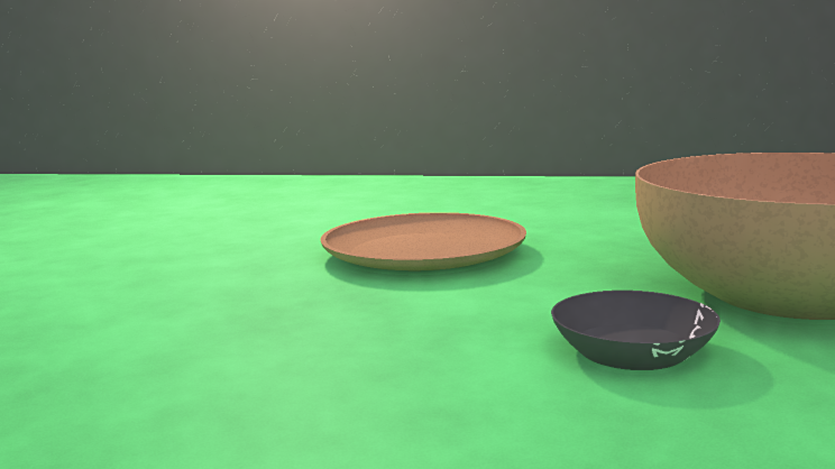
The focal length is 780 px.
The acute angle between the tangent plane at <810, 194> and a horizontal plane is 73°.
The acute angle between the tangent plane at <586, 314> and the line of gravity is 38°.
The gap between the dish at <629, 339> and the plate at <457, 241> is 10.4 centimetres.
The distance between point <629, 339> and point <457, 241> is 21.6 centimetres.
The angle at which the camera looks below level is 13°.
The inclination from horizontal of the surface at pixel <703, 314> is 64°.
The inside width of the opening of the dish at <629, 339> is 7.2 centimetres.
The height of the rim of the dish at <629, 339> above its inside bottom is 1.5 centimetres.
